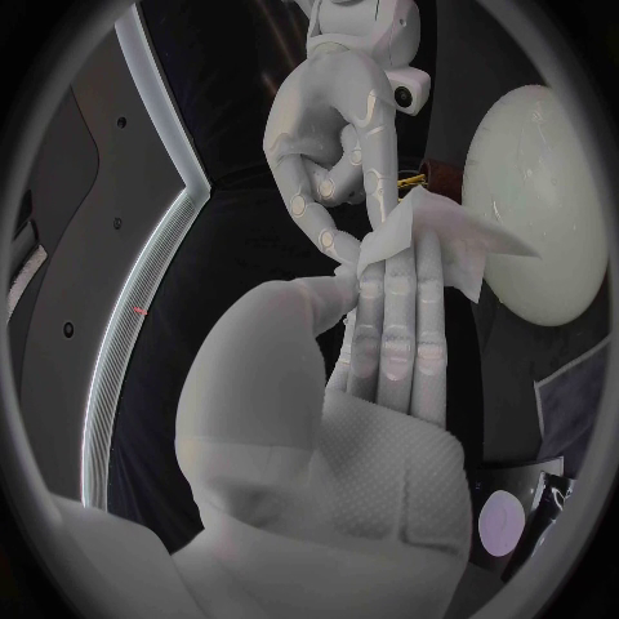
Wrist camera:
| closer to camera (pixel (x=163, y=406) vs pixel (x=187, y=252)) | pixel (x=163, y=406) |
| estimated 3D distance, pixel (x=159, y=295) to pixel (x=187, y=252) | 334 mm |
| sensor-to-pixel (x=275, y=236) distance | 890 mm |
| pixel (x=257, y=177) distance to camera | 1148 mm |
| pixel (x=172, y=237) distance from viewpoint | 1068 mm |
| pixel (x=159, y=295) depth (from camera) | 985 mm |
| distance from camera to pixel (x=267, y=246) | 873 mm |
